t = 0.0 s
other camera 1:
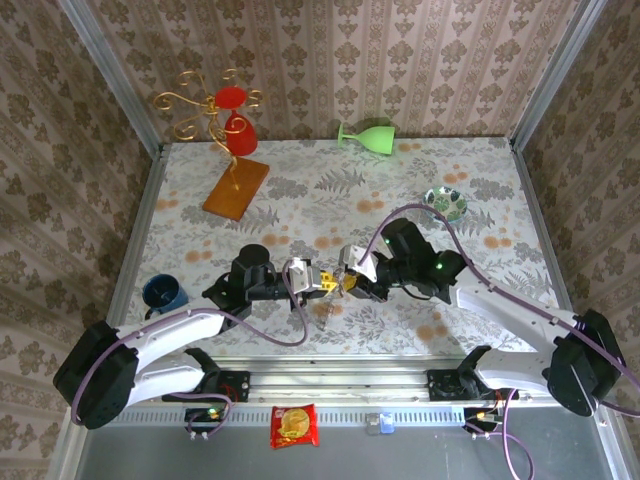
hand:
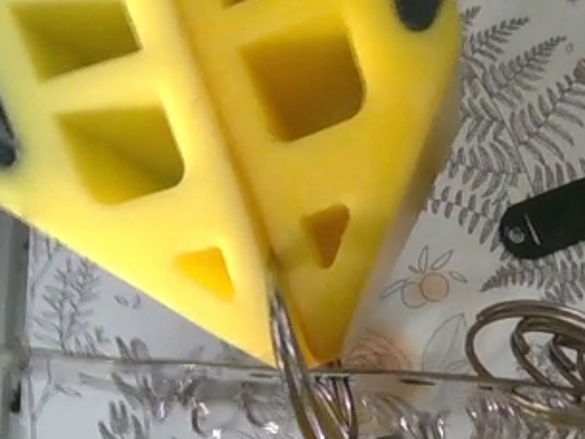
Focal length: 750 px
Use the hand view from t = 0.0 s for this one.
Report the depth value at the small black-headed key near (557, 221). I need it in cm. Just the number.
26.4

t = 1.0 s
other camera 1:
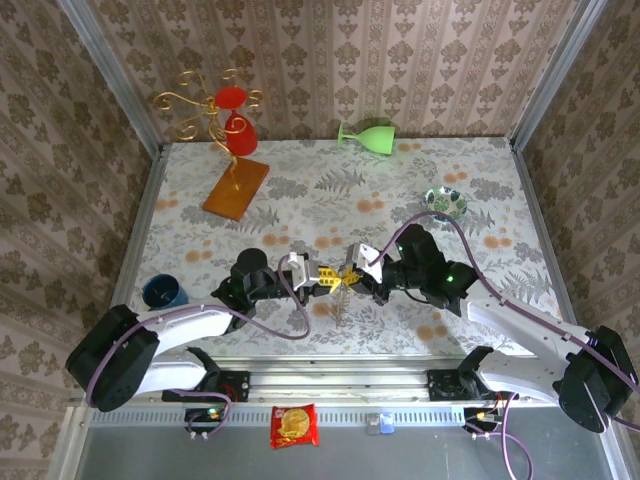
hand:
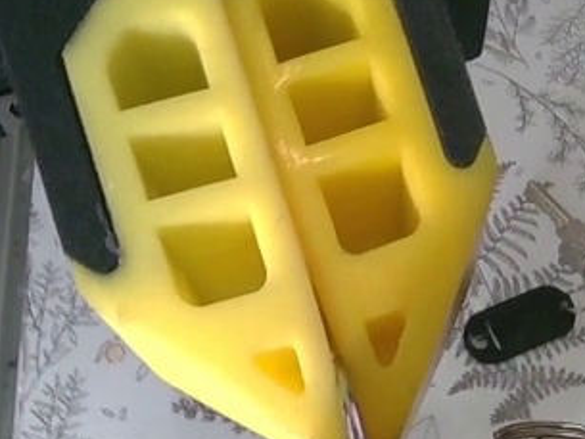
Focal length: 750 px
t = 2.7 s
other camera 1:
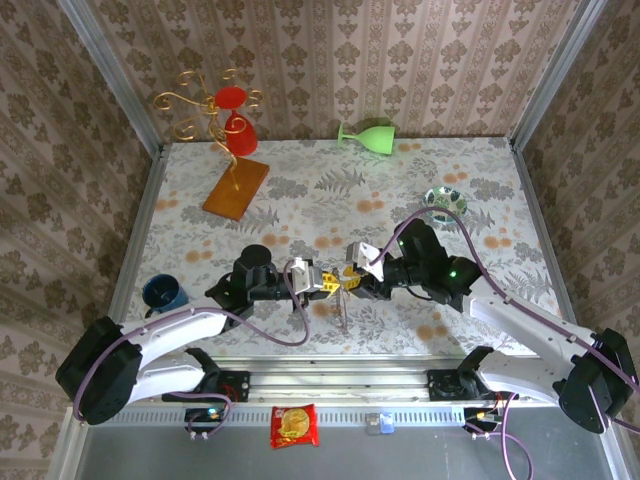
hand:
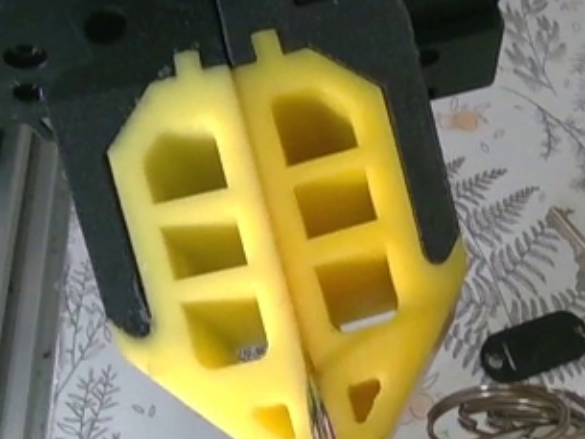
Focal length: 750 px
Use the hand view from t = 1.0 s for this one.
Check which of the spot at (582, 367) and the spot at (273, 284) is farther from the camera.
spot at (582, 367)

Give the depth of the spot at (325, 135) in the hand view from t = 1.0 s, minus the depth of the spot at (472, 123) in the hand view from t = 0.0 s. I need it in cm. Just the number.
-19.7

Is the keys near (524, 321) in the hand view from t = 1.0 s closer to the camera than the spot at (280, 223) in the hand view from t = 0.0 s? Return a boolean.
false

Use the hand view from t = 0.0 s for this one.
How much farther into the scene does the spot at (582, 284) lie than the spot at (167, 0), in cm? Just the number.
18.5

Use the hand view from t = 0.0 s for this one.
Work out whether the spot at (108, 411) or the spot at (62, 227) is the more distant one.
spot at (108, 411)

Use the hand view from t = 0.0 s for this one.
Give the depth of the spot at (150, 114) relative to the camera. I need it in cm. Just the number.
7.7

